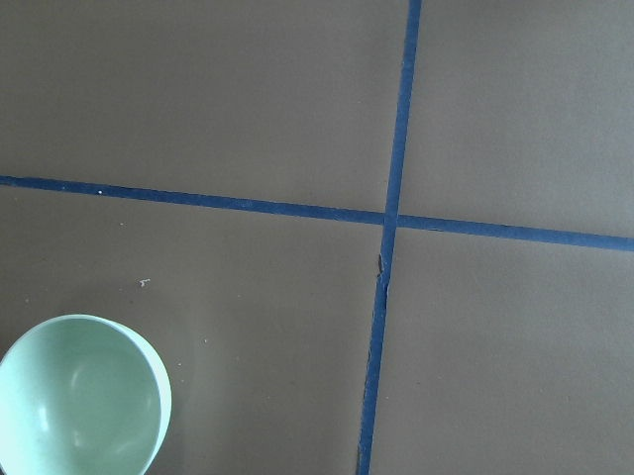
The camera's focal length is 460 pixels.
Give me the depth of point (320, 356). [inches] 14.5 in.
Check whether the distance from the camera to point (7, 300) exceeds 40 in. Reply YES or NO. NO.
Depth estimate for point (164, 324), please. [inches] 15.2 in.
How far are point (320, 356) and point (116, 118) from each other? [inches] 10.8 in.
Find the distance between point (556, 418) and the camera. [inches] 13.6 in.
how far between point (164, 324) and point (556, 418)
[inches] 12.5 in.
Guess how far point (116, 118) is from the lens. [inches] 16.1 in.
Could you estimate how far point (264, 38) is from the camera? [inches] 15.8 in.
